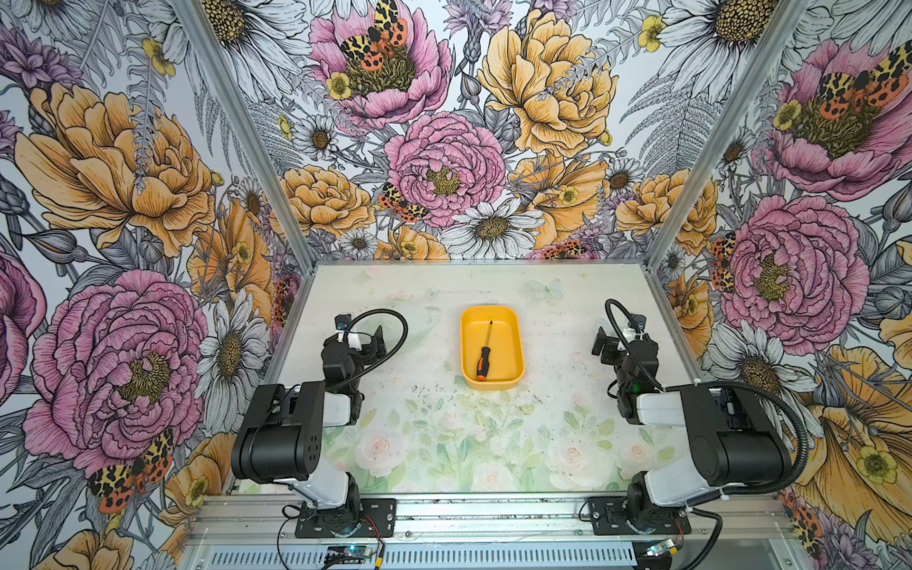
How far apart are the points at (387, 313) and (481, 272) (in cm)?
50.6
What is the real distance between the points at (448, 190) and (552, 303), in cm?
47.4
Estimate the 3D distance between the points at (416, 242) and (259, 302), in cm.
50.0
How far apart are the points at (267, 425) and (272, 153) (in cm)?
78.6
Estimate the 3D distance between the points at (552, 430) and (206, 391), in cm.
78.9
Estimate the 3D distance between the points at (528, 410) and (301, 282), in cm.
86.9
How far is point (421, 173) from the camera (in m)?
1.02
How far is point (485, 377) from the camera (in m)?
0.95
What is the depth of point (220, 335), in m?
0.83
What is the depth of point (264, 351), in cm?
102.4
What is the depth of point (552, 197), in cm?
108.6
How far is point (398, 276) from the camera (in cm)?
122.0
